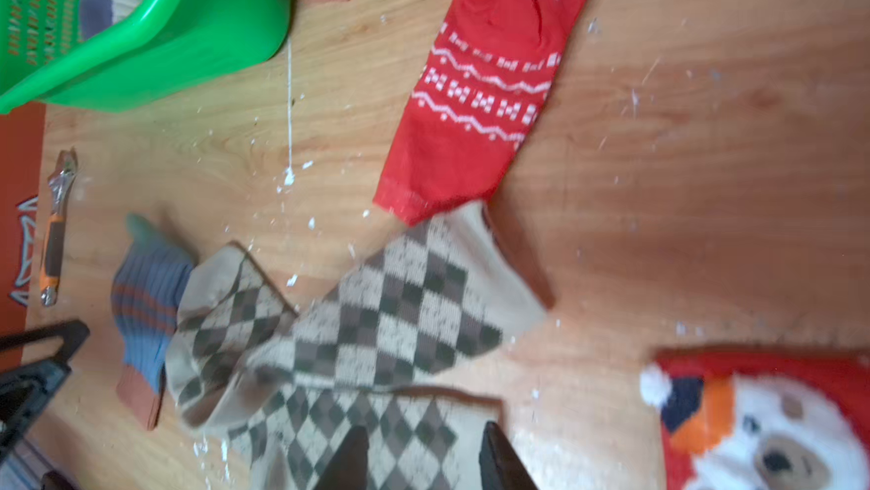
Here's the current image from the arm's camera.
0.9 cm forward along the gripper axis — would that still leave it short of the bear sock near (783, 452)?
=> Yes.
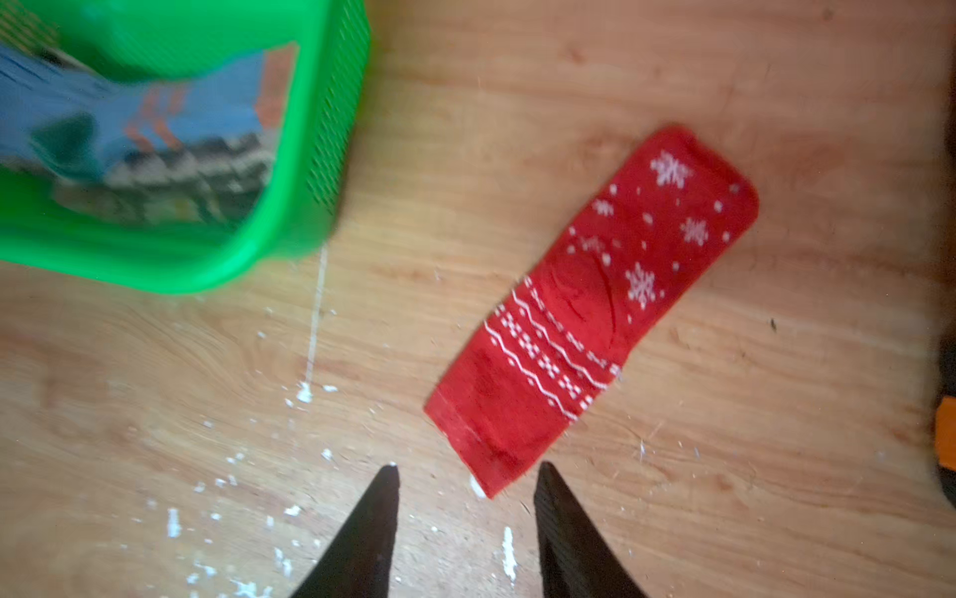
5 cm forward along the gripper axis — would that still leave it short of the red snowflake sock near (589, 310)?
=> Yes.
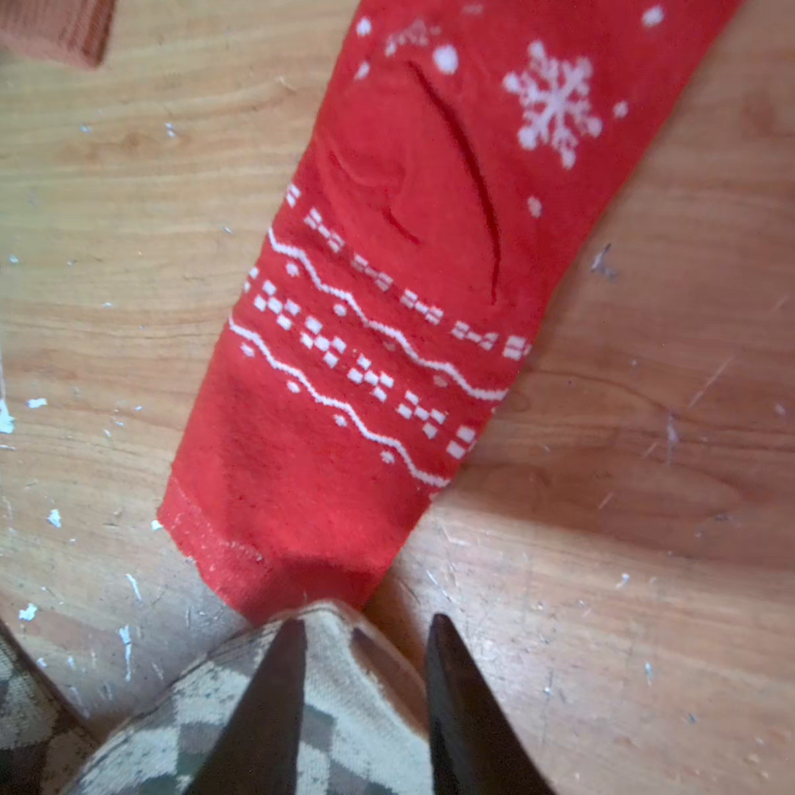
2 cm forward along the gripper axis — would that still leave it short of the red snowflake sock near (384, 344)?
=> Yes.
